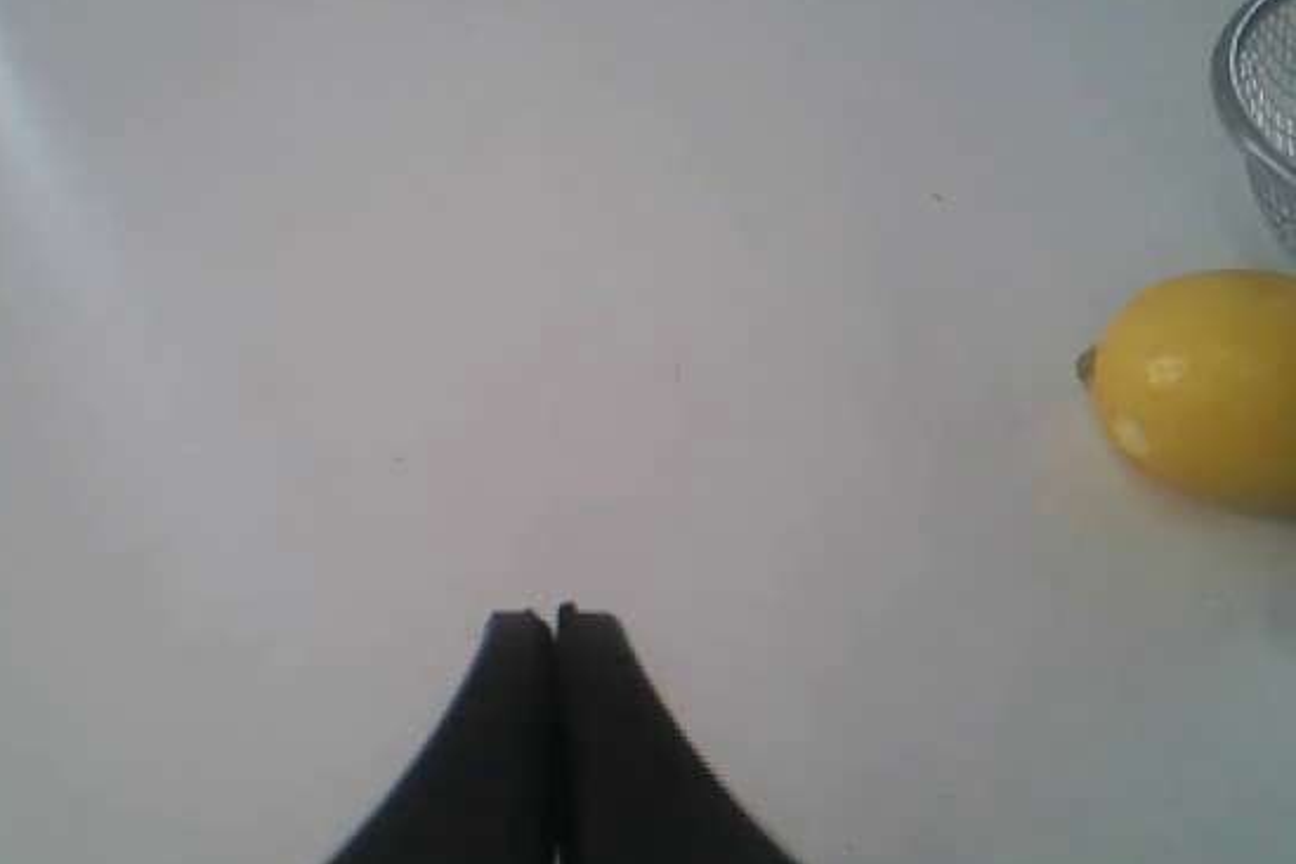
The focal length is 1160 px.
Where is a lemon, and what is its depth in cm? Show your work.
Location: (1188, 378)
Endpoints: (1186, 277), (1186, 492)
Apparent size = 492 − 277 = 215 px
Physical size ≈ 5.1 cm
Distance = focal length × physical size / apparent size = 1160 × 5.1 / 215 = 27.5 cm
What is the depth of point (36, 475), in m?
0.342
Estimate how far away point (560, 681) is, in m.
0.100
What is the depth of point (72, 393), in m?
0.369
